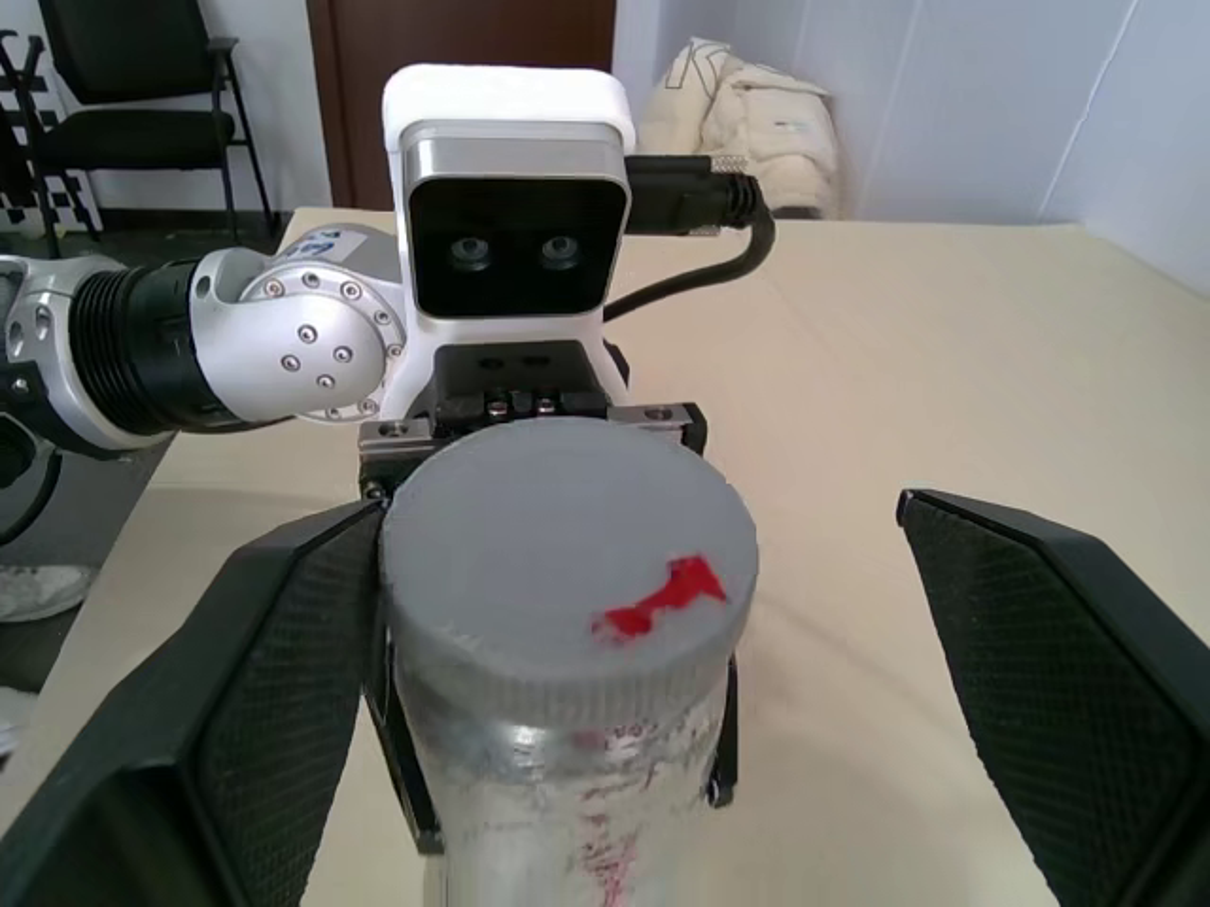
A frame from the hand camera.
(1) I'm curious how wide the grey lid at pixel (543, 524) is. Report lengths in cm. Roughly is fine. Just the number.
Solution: 4
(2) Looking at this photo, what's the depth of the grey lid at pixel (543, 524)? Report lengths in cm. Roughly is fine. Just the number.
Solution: 9
